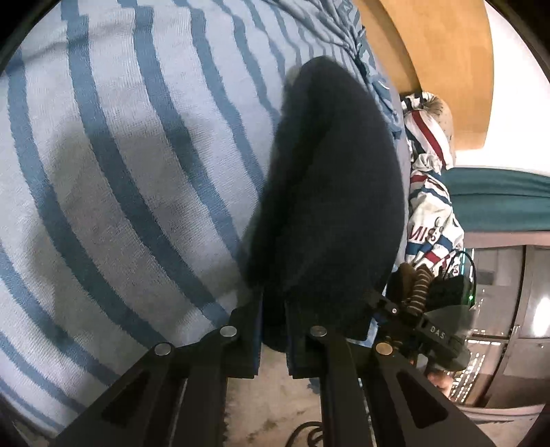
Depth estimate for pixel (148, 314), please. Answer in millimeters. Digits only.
108
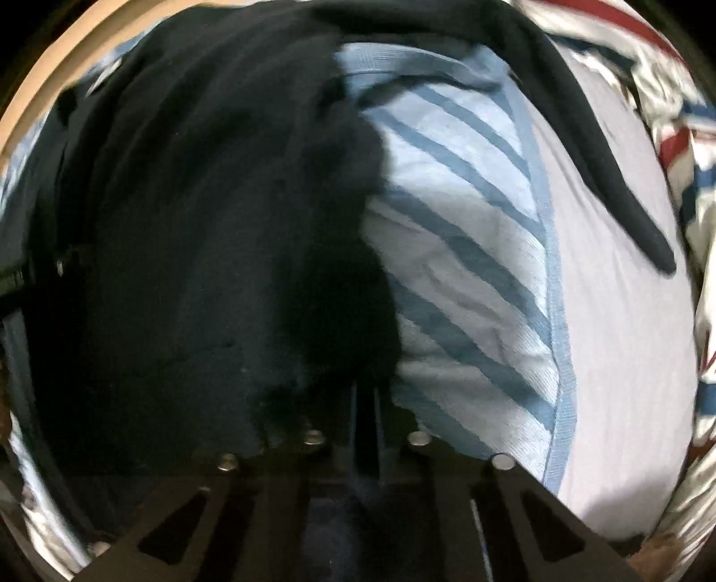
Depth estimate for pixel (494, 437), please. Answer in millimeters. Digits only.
108
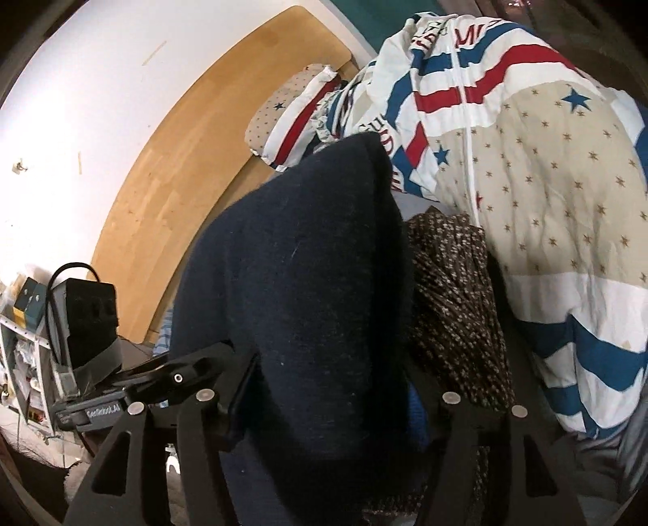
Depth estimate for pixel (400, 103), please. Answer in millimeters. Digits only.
320
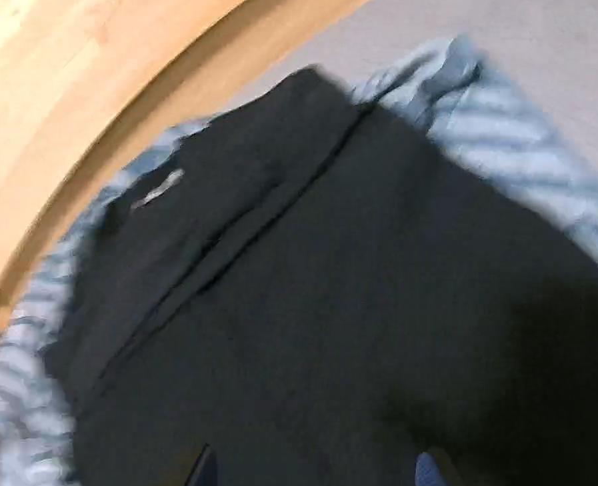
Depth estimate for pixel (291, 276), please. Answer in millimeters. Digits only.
327
